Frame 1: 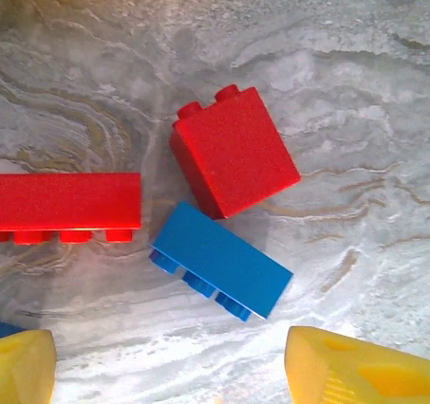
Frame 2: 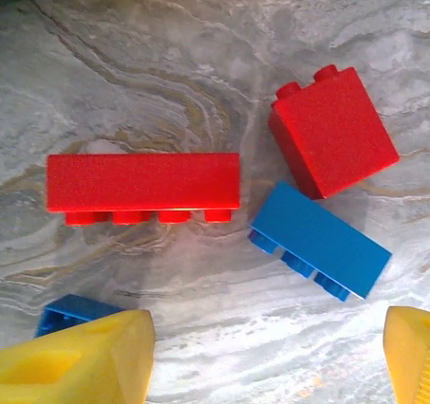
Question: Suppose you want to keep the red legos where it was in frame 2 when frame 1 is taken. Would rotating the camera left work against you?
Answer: No.

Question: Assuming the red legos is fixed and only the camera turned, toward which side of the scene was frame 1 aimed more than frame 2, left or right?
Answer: Right.

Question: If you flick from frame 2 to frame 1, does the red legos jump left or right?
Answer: Left.

